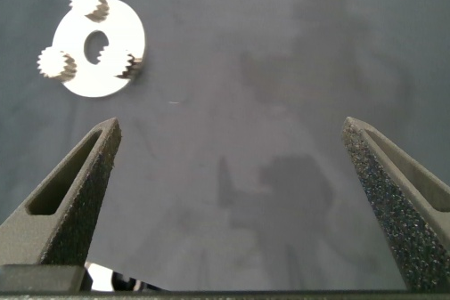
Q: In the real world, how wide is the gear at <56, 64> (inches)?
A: around 2.1 in
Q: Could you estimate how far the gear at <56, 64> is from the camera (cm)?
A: around 39.6 cm
